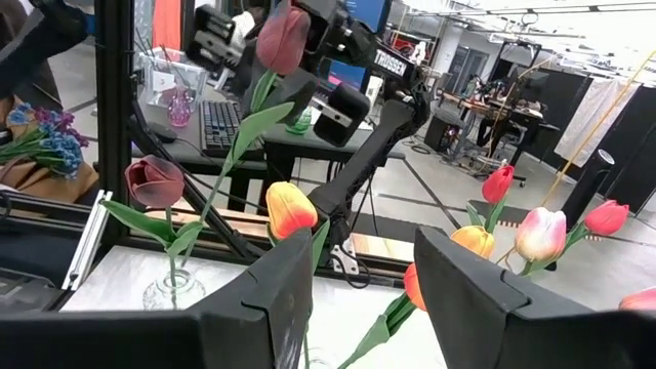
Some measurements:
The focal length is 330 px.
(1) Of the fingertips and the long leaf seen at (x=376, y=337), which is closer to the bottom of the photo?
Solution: The long leaf seen at (x=376, y=337)
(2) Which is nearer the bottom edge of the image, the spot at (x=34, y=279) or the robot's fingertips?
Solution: The spot at (x=34, y=279)
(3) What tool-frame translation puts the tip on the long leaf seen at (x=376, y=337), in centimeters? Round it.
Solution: right 2; down 13; forward 9
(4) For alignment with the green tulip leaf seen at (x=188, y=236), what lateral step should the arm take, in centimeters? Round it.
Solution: left 14
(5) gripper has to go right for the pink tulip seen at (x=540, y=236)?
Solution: Yep
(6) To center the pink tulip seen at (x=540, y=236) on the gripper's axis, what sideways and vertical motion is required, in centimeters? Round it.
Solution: right 15; down 7
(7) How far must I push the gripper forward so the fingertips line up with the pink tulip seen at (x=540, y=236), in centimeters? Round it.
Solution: 13
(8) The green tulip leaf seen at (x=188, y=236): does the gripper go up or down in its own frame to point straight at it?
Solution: down
